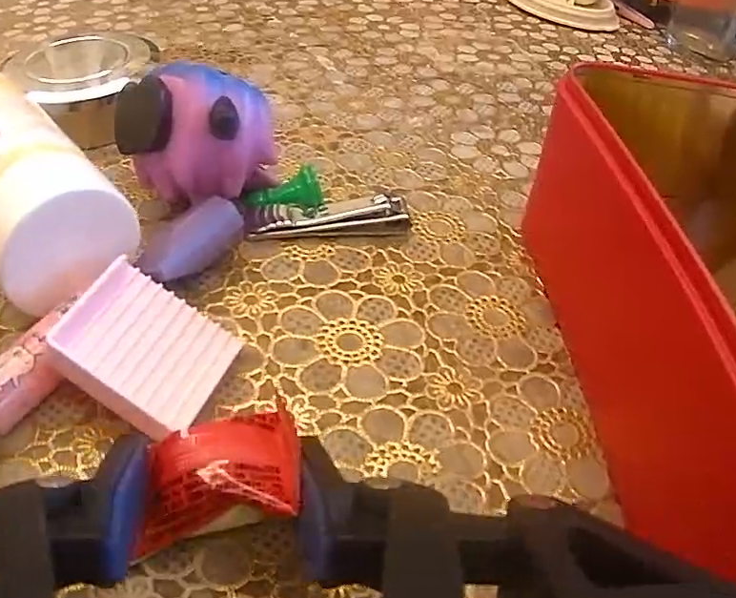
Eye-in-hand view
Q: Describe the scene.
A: A gripper holds a small item above a table covered with a gold floral-patterned cloth. Various small items, including a pink and purple toy and a pale pink ridged piece, lie on the left. A large open container stands on the right.
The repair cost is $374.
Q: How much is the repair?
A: It costs $374.
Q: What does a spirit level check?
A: It checks whether a surface is perfectly horizontal or vertical.
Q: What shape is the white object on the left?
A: It is cylindrical.
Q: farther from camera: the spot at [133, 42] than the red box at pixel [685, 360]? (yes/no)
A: Yes
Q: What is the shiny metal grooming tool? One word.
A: Clippers
